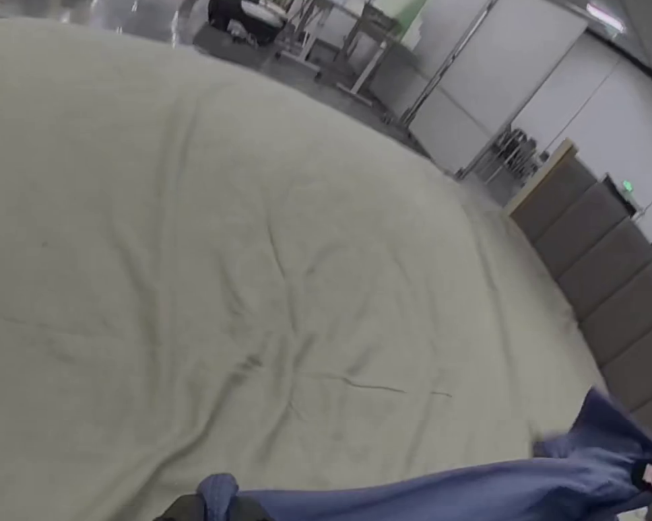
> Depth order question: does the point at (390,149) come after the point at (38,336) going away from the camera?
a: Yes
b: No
a: Yes
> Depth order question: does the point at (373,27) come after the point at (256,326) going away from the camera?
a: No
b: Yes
b: Yes
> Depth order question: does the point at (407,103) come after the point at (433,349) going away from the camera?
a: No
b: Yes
b: Yes
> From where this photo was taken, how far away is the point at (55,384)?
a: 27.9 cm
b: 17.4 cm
b: 17.4 cm
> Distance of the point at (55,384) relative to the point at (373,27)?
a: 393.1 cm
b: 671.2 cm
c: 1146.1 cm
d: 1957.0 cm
a: 393.1 cm
